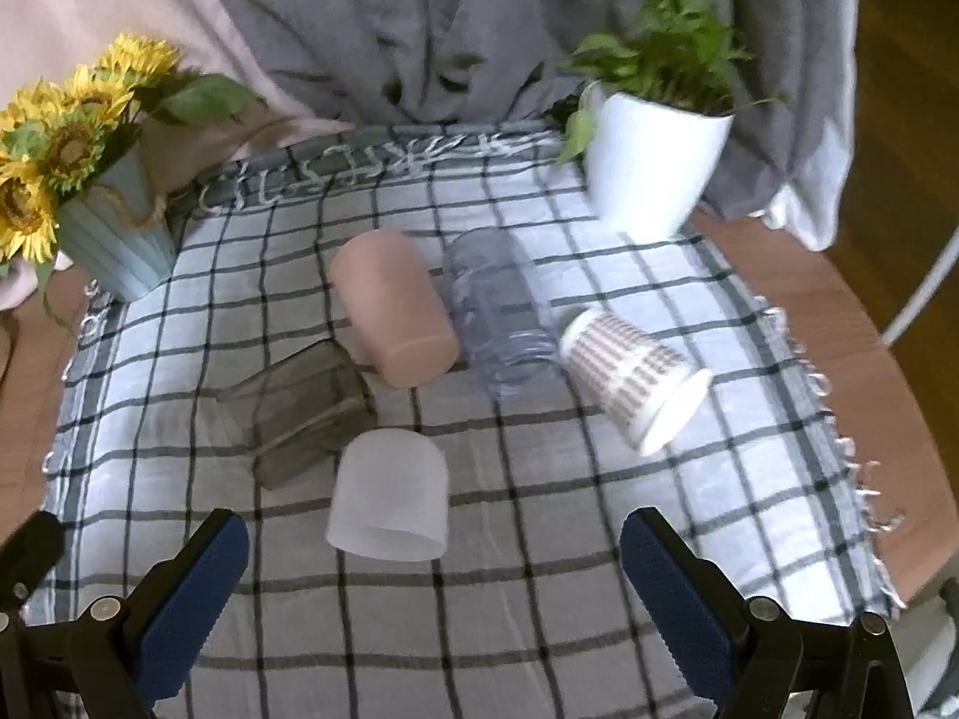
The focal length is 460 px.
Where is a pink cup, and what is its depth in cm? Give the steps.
Location: (379, 272)
Edge pixels: (360, 235), (430, 380)
Apparent size = √((430 - 360)² + (380 - 235)²) = 161 px
Physical size ≈ 12.0 cm
Distance from the camera = focal length · physical size / apparent size = 460 · 12.0 / 161 = 34.3 cm
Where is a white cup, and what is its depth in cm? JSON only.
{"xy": [387, 512], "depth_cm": 22.8}
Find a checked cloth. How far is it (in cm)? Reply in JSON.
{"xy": [506, 668], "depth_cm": 22.4}
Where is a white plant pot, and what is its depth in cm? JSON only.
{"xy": [649, 155], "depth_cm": 32.0}
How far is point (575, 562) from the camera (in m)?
0.256
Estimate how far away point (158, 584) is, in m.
0.071
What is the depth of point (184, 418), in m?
0.332
